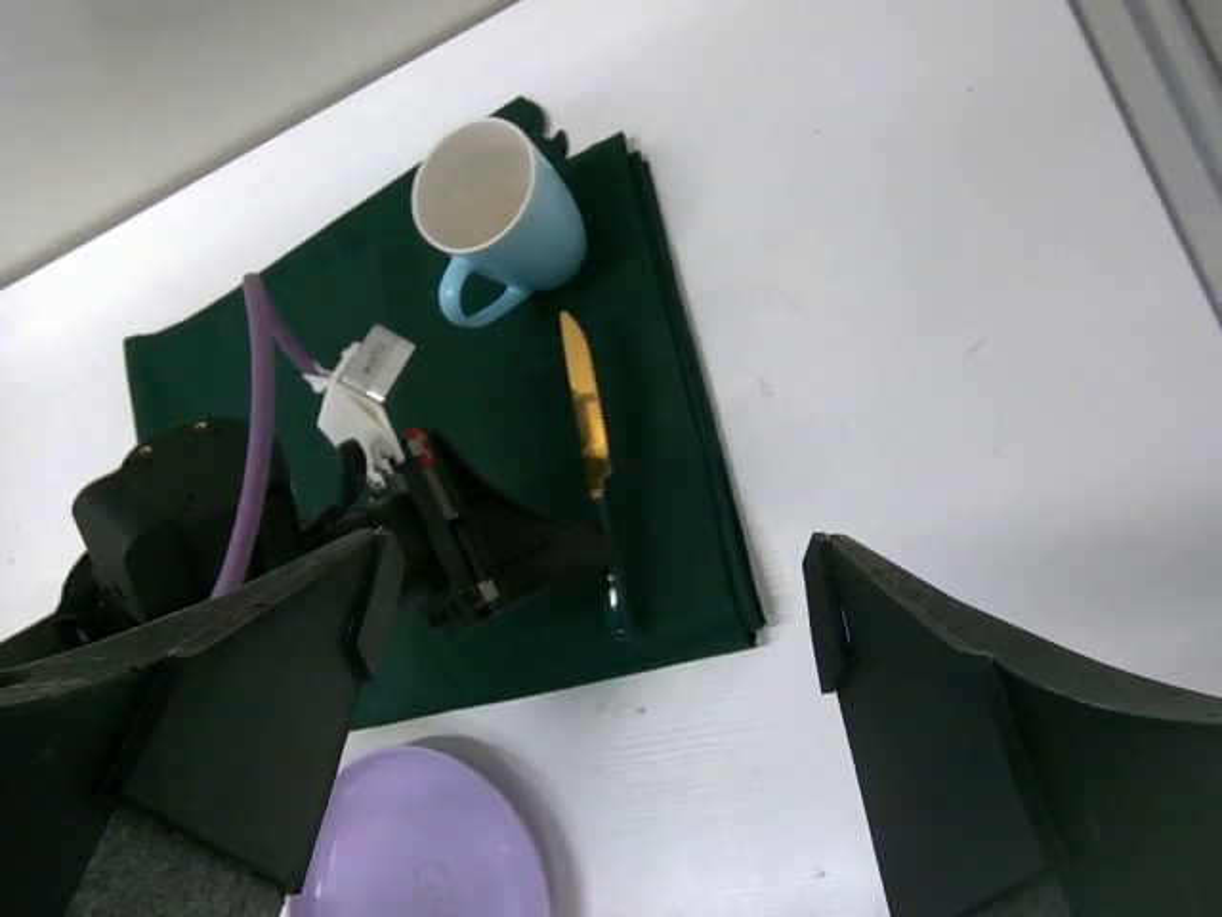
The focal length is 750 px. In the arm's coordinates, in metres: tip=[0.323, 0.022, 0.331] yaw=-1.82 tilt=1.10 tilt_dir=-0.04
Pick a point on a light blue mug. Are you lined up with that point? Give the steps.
Light blue mug: at (493, 205)
Where the gripper would land if lowered straight down: (823, 580)
Offset right in the picture ≈ -0.182 m
Offset up in the picture ≈ 0.231 m
Picture right, in the arm's axes = (cos(yaw), sin(yaw)) = (cos(-1.82), sin(-1.82)) = (-0.247, -0.969)
Picture up, in the arm's axes = (-sin(yaw), cos(yaw)) = (0.969, -0.247)
Move = offset right * picture right + offset up * picture up = -0.182 * (-0.247, -0.969) + 0.231 * (0.969, -0.247) = (0.269, 0.119) m
New position = tip + move = (0.323, 0.022) + (0.269, 0.119) = (0.592, 0.141) m
Distance to move = sqrt(0.269^2 + 0.119^2) = 0.294 m
Lined up (within 0.02 m)? 0.294 >= 0.02, so no
